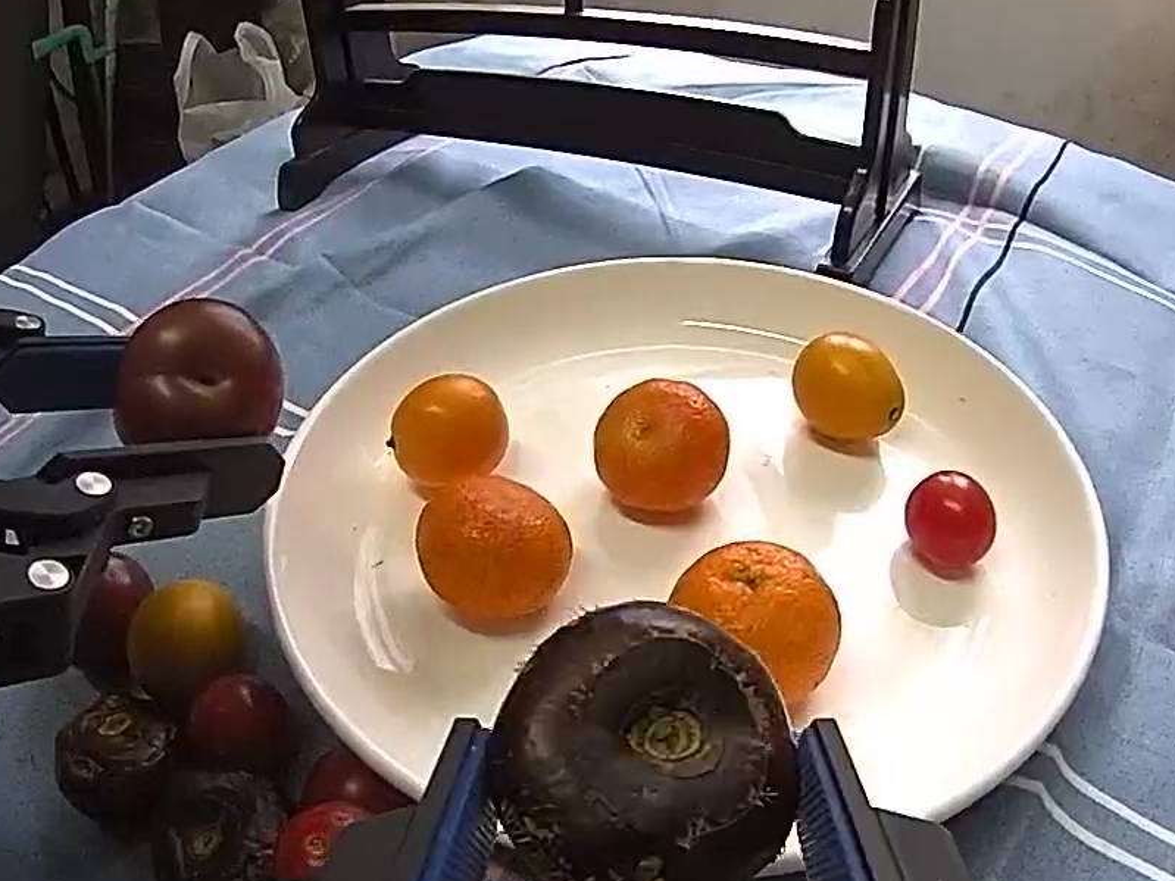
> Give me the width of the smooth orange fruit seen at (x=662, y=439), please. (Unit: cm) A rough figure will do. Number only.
4
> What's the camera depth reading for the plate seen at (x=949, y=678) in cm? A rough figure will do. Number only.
25
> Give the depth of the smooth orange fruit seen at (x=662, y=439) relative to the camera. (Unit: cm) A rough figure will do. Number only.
28
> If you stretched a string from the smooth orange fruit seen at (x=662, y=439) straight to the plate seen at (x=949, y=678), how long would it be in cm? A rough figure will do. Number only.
11
